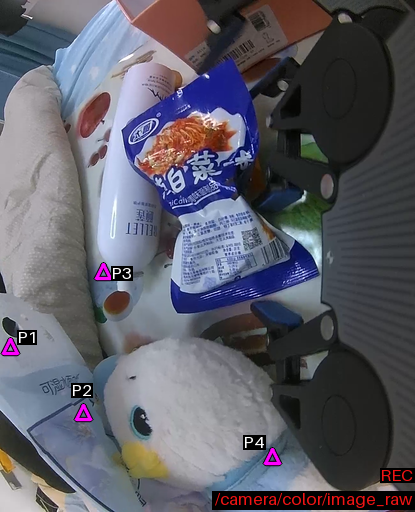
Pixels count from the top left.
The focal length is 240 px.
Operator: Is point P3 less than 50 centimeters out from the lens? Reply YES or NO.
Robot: YES.
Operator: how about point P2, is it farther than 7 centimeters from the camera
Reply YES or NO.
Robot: YES.
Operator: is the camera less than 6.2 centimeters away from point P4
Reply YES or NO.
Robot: NO.
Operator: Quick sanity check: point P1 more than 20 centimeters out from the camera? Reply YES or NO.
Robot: NO.
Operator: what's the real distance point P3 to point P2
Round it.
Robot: 19 centimeters.
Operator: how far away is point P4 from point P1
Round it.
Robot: 17 centimeters.
